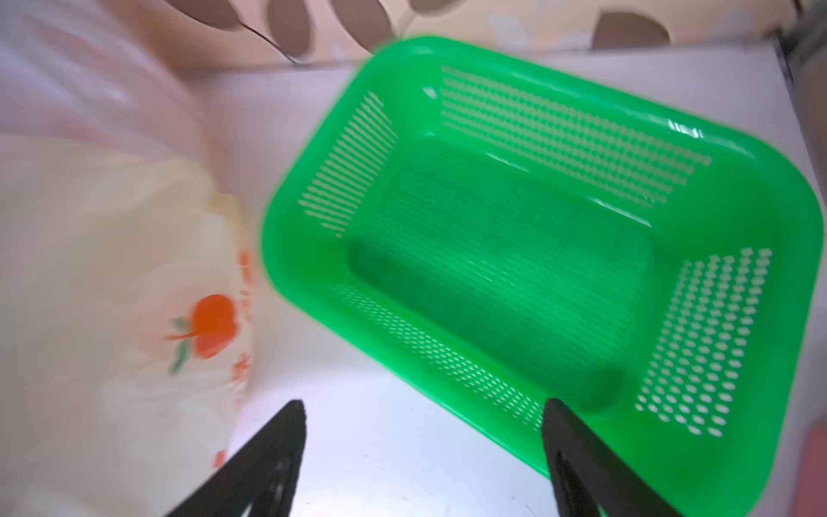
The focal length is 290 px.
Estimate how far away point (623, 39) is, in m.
0.386
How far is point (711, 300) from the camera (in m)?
0.228
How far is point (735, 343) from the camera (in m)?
0.200
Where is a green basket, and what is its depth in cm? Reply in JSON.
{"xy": [541, 238], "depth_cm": 30.8}
